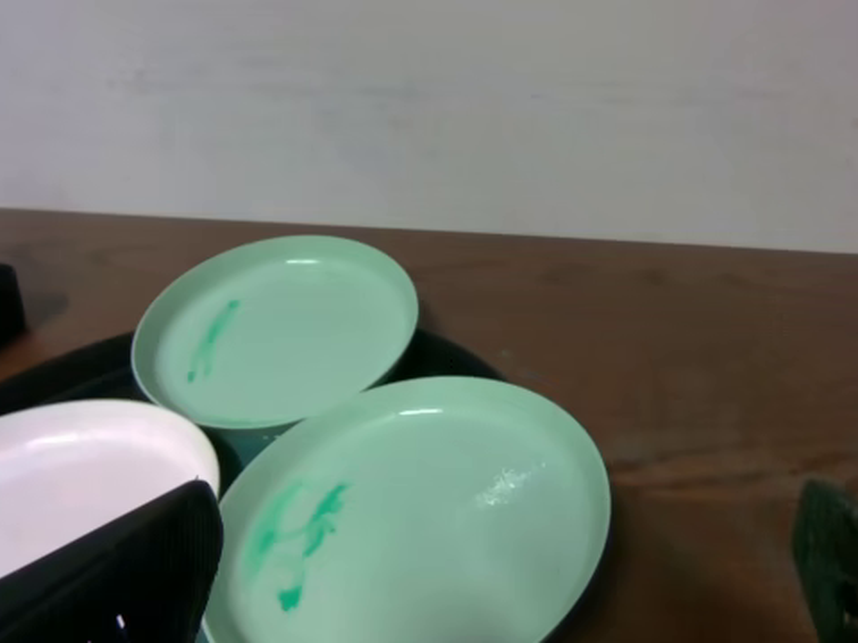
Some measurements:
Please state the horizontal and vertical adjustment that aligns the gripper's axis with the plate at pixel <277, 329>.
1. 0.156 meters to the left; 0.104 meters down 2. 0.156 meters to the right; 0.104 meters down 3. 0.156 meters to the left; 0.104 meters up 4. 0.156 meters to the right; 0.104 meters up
1
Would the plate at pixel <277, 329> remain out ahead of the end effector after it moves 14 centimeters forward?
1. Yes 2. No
1
